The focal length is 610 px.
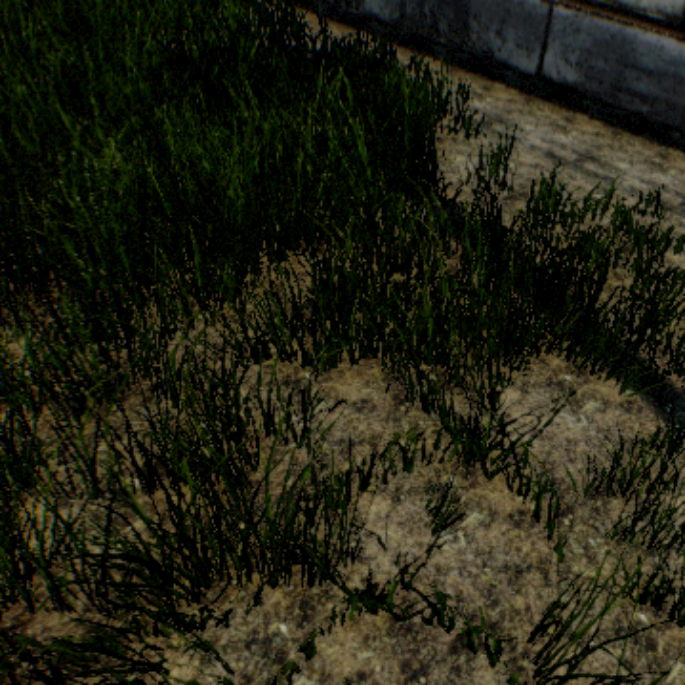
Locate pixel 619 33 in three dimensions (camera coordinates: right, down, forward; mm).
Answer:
(2448, -2639, 5538)

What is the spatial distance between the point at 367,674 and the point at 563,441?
1.49 m

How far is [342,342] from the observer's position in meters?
3.16

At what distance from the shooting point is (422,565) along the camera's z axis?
217 cm

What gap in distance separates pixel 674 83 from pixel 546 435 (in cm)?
403

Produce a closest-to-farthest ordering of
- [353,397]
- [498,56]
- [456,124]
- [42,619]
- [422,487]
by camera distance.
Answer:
[42,619], [422,487], [353,397], [456,124], [498,56]

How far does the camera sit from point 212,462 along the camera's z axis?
238cm

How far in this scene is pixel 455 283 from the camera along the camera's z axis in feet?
12.3

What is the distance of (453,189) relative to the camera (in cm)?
492

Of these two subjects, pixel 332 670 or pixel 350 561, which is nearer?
pixel 332 670

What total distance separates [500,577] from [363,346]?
55.3 inches

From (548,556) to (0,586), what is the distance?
6.71 ft

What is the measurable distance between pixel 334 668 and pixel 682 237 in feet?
11.9

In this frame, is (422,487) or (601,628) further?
(422,487)

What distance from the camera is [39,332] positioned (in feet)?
12.0

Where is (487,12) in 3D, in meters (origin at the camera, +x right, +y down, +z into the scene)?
(1.49, -3.16, 6.47)

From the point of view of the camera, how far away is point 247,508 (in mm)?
2166

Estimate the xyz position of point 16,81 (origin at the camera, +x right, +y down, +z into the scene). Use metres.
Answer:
(-2.08, -1.64, 4.73)

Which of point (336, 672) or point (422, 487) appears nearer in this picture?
point (336, 672)

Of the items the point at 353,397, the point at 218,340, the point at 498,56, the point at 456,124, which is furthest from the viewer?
the point at 498,56

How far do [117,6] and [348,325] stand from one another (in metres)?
4.96

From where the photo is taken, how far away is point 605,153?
5457mm

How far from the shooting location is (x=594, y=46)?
5.75 meters
